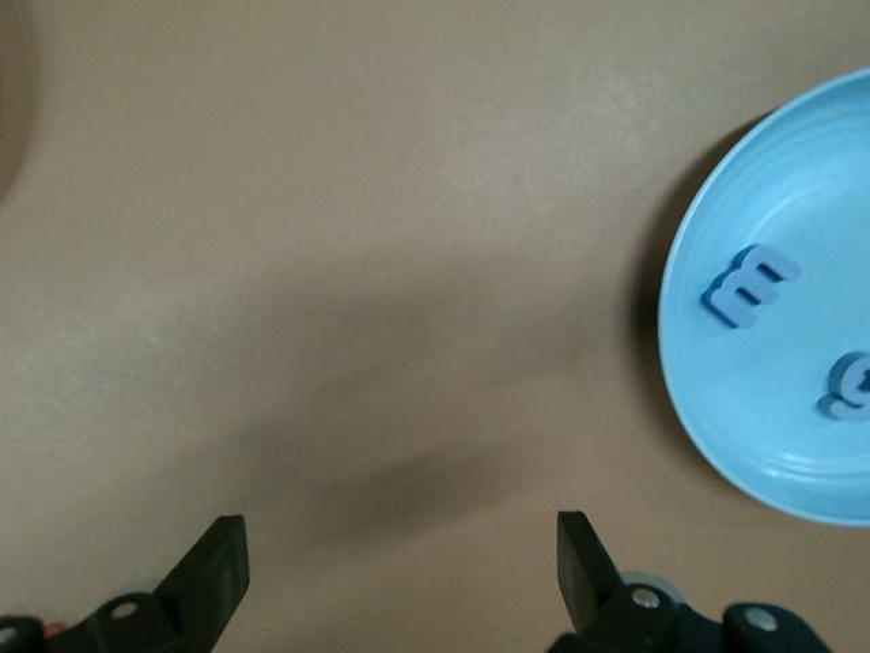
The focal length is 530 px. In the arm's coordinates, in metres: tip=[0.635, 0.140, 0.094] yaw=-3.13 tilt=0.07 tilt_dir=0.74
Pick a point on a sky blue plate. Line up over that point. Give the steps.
Sky blue plate: at (761, 408)
Spot straight below the gripper: (424, 417)
Error right in the picture: about 0.161 m
Error up in the picture: about 0.005 m
Picture right, in the arm's axes = (cos(yaw), sin(yaw)) = (cos(-3.13), sin(-3.13)) = (-1.000, -0.012)
Picture up, in the arm's axes = (-sin(yaw), cos(yaw)) = (0.012, -1.000)
Move = error right * picture right + error up * picture up = 0.161 * (-1.000, -0.012) + 0.005 * (0.012, -1.000) = (-0.161, -0.007) m
Goal = tip + move = (0.635, 0.140) + (-0.161, -0.007) = (0.474, 0.133) m
Length of the move = sqrt((-0.161)^2 + (-0.007)^2) = 0.161 m
Lined up before the move (within 0.02 m)? 0.161 >= 0.02, so no
